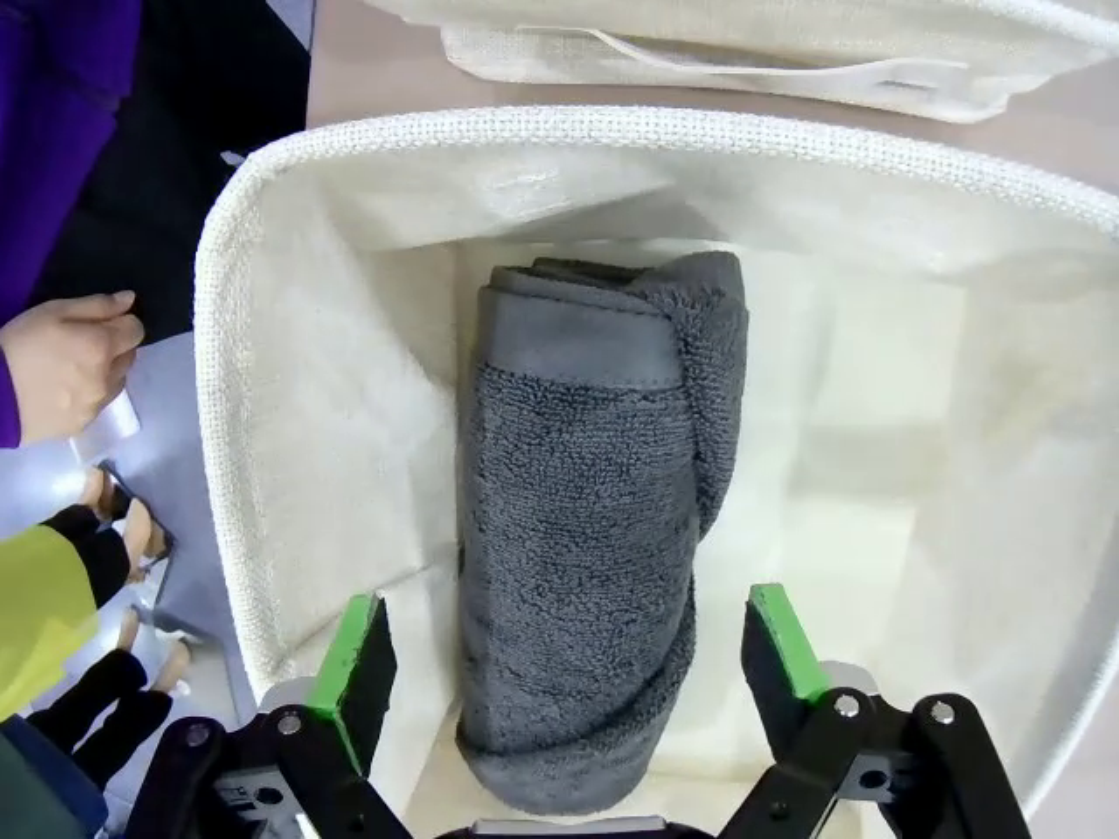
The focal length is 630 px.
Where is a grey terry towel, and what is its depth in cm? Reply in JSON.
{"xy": [600, 444], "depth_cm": 17.2}
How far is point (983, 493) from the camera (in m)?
0.181
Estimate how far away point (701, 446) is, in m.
0.185
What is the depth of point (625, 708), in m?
0.201
